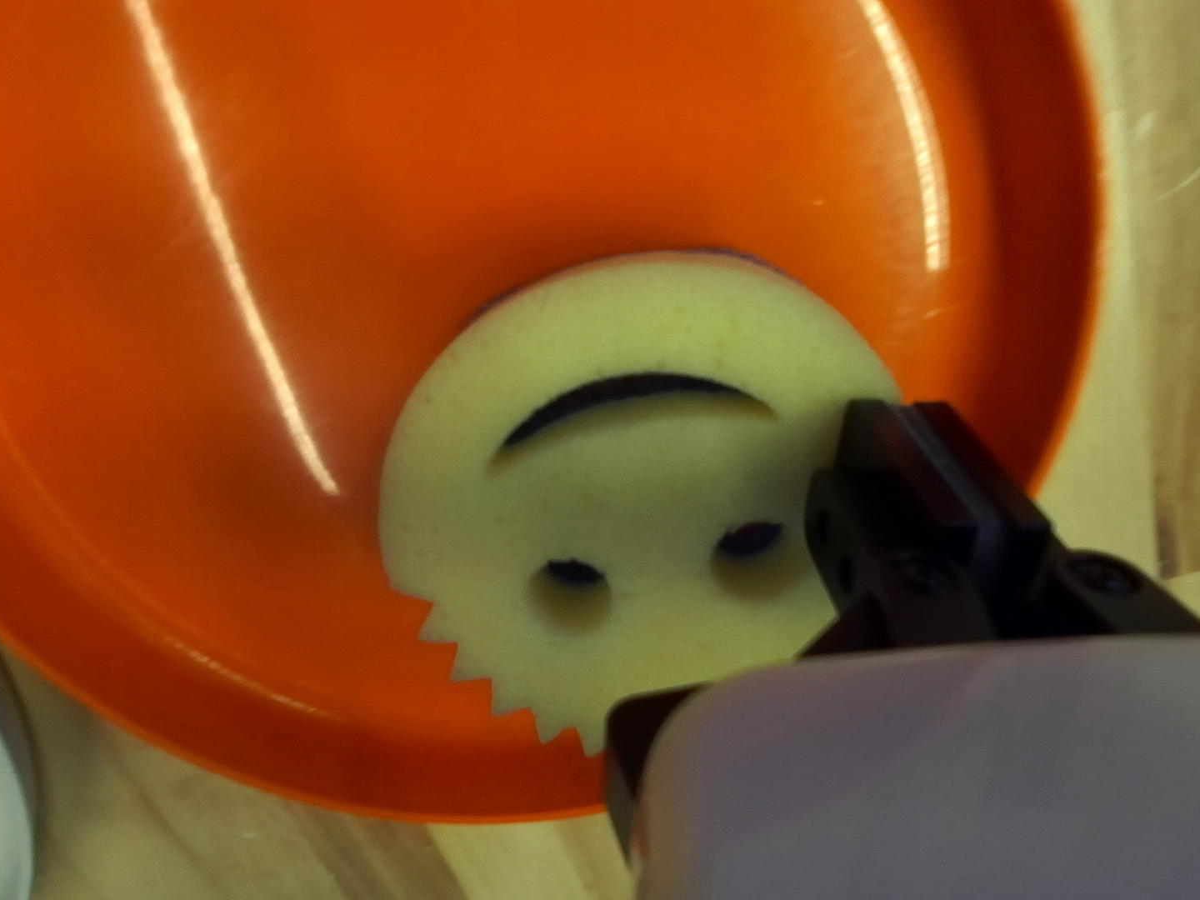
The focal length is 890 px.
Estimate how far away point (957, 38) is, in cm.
16.9
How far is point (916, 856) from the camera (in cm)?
6.3
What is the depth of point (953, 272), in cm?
18.9
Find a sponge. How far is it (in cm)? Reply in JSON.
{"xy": [622, 485], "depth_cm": 16.4}
